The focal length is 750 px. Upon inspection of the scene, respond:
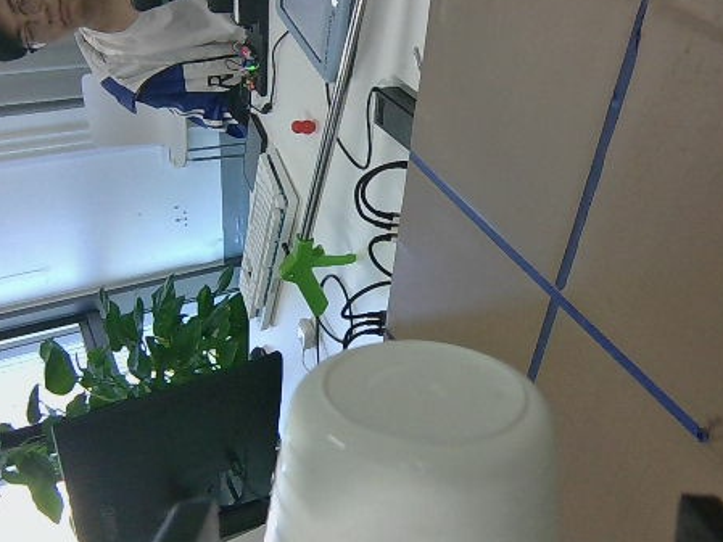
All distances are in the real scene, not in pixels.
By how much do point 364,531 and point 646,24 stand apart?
411 mm

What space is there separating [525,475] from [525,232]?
48.5 centimetres

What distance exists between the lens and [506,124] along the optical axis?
60.3 cm

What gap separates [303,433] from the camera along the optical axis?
15.2 cm

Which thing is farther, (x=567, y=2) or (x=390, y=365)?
(x=567, y=2)

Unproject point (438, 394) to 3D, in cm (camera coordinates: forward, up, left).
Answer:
(15.2, -2.5, -1.6)

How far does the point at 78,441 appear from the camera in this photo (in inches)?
38.80

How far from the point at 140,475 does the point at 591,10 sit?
892 mm

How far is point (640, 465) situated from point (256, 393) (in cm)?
65.5

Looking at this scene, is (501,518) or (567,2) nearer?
(501,518)

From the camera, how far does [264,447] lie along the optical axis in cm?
119.8

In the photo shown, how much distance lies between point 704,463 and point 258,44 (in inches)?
39.68

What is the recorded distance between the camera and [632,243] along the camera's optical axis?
1.670 ft

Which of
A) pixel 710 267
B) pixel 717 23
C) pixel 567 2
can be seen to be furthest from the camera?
pixel 567 2

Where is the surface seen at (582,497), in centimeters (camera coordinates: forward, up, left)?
(62.5, -18.9, -18.4)

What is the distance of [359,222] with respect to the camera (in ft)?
3.474

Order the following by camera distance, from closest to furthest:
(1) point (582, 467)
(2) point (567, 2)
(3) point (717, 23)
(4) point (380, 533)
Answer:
(4) point (380, 533) < (3) point (717, 23) < (2) point (567, 2) < (1) point (582, 467)

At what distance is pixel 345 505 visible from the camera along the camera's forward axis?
145mm

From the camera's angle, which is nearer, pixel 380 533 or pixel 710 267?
pixel 380 533

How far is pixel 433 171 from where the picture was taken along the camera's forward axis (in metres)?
0.722

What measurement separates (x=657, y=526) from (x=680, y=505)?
46.1cm

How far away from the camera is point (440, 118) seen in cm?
69.1

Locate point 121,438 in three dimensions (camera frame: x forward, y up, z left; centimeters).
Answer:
(101.9, -22.3, 32.0)
